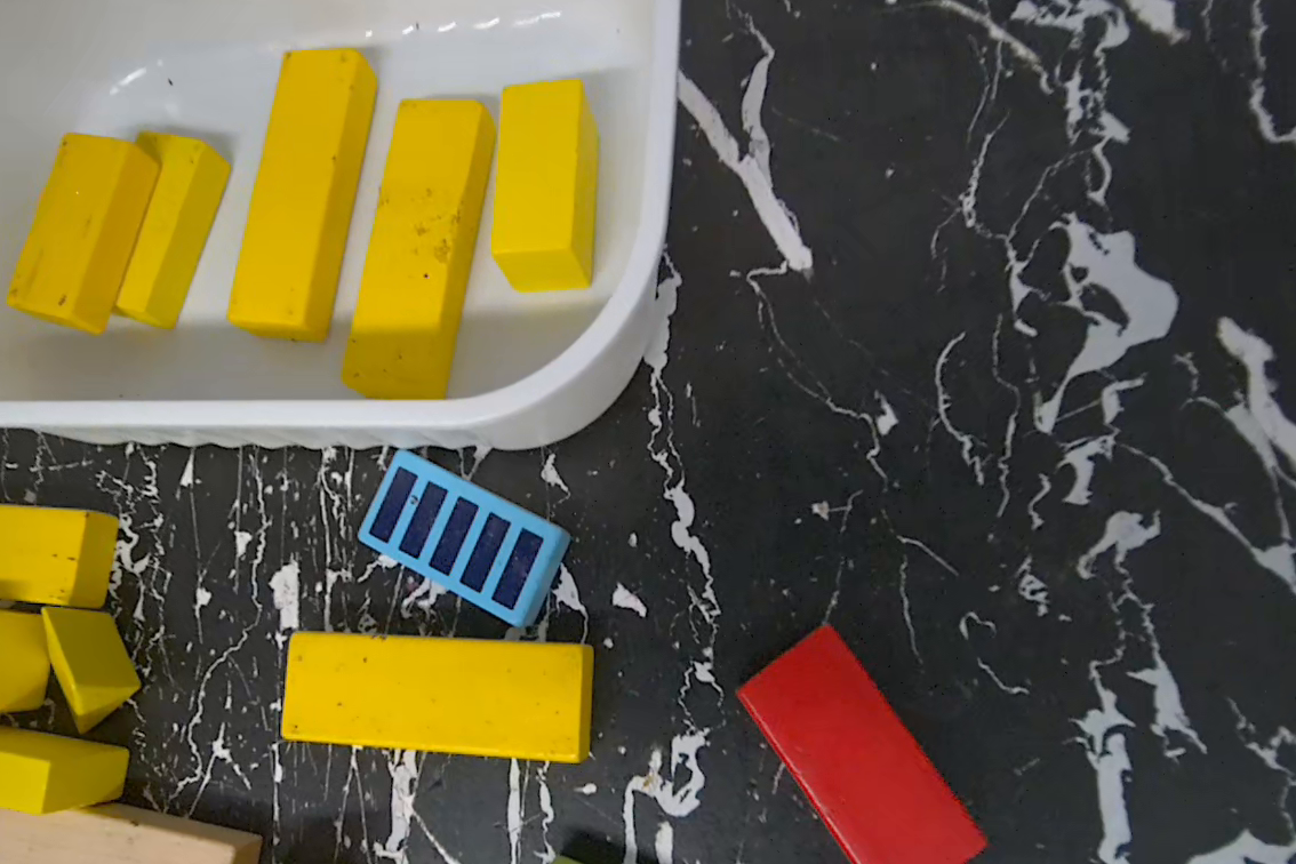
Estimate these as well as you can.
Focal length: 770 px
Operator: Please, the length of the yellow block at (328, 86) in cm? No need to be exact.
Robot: 9
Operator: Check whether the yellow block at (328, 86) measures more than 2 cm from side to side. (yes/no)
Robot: yes
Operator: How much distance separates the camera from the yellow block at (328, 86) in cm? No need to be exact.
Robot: 25
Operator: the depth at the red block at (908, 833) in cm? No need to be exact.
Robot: 19
